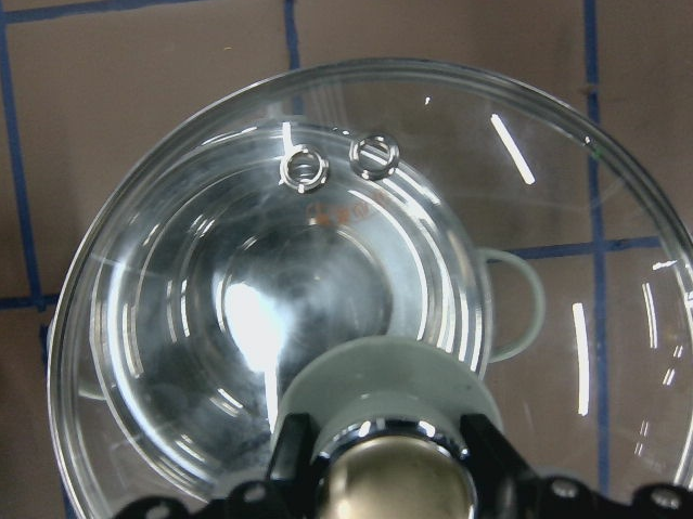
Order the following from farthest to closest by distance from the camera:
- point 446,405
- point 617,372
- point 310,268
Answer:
point 617,372
point 310,268
point 446,405

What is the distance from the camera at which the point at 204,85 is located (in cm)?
41.3

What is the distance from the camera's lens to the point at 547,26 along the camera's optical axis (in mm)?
400

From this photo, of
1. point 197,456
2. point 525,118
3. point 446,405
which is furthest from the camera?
point 197,456

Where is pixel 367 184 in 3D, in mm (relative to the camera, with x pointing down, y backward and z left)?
(-37, -251, -10)

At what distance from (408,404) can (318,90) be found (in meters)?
0.126

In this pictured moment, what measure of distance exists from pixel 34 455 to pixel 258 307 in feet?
1.088

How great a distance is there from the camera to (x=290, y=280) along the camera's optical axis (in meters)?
0.276

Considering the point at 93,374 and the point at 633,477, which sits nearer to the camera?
the point at 93,374

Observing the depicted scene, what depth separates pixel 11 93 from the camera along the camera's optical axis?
0.419 metres

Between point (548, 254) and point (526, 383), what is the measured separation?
113 millimetres

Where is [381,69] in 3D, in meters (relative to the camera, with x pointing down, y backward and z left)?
(-0.073, -0.191, -0.013)

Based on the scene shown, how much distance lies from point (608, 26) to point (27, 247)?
20.38 inches

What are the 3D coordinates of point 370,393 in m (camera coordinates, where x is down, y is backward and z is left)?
(0.040, -0.147, -0.007)

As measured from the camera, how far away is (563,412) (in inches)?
17.03

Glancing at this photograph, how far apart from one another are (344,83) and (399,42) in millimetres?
239

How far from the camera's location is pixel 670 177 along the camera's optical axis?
409mm

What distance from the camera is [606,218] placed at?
415 mm

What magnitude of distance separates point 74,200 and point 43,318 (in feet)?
0.349

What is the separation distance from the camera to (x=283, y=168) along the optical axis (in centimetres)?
22.7

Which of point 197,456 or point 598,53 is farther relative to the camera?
point 598,53

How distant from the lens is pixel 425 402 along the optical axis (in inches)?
5.75

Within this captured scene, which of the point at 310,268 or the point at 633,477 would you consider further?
the point at 633,477
